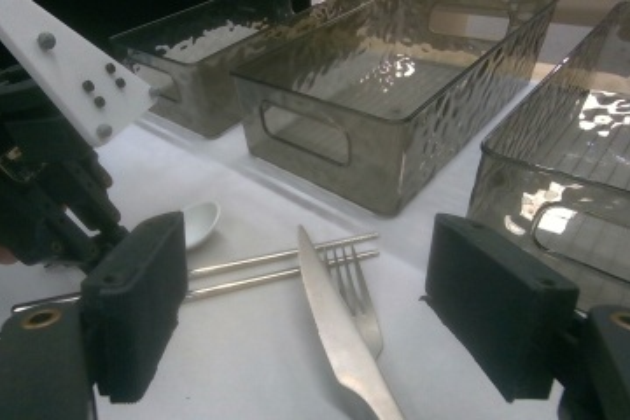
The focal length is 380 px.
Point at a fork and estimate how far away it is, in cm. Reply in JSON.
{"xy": [350, 280], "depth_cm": 22.7}
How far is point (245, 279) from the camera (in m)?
0.241
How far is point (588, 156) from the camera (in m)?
0.284
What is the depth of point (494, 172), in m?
0.185
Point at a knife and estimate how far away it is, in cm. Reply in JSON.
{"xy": [354, 364], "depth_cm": 17.5}
